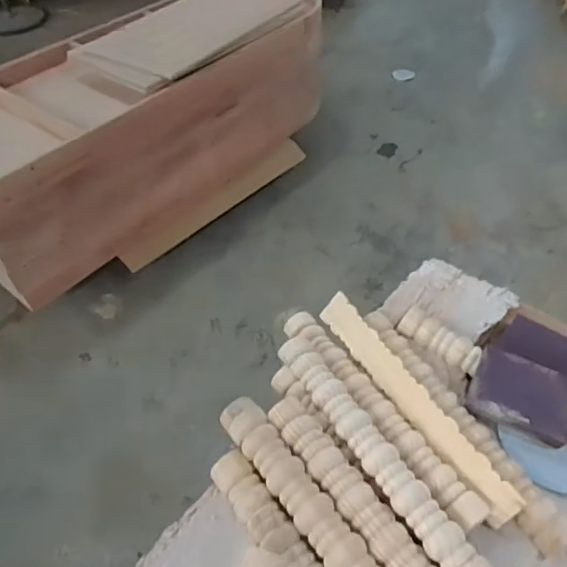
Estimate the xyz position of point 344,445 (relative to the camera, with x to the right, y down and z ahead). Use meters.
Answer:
(0.060, 0.158, 0.497)

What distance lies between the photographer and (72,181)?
1.25m

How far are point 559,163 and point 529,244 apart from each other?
474 mm

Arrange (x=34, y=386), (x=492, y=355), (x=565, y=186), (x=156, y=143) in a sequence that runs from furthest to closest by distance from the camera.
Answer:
(x=565, y=186) > (x=156, y=143) > (x=34, y=386) > (x=492, y=355)

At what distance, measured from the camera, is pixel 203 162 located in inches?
61.39

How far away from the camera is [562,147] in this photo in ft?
6.28

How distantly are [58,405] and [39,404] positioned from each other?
0.05 meters

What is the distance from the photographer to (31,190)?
3.764 feet

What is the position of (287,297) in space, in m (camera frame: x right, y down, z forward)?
(0.012, 0.042, 1.485)

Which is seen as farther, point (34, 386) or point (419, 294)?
point (34, 386)

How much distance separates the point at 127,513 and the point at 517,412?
89.3 cm

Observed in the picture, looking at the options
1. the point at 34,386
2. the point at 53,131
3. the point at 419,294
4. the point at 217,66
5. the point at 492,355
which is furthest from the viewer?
the point at 217,66

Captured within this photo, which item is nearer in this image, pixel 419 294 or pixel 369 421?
pixel 369 421

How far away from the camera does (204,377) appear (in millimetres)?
1286

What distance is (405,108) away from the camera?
6.889 ft

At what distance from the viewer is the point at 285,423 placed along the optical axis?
49.4cm

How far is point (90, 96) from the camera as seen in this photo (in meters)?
1.36

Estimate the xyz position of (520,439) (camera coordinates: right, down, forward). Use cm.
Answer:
(24.0, 15.8, 51.4)

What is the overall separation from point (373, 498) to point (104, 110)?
49.02 inches

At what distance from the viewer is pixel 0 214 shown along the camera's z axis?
1075 millimetres

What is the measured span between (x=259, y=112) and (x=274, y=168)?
0.19 metres

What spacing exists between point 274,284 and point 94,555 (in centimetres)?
80.2

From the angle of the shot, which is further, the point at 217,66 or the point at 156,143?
the point at 217,66
